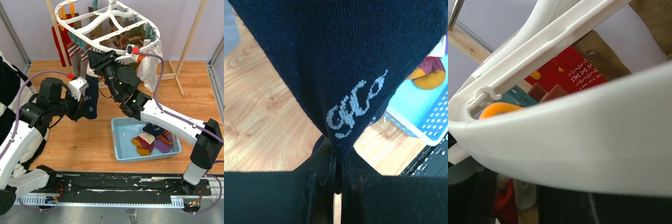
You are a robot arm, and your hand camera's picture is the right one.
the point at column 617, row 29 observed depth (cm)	49
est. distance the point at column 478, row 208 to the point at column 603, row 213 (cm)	5
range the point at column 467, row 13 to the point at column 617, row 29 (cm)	48
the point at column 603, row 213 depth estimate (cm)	3
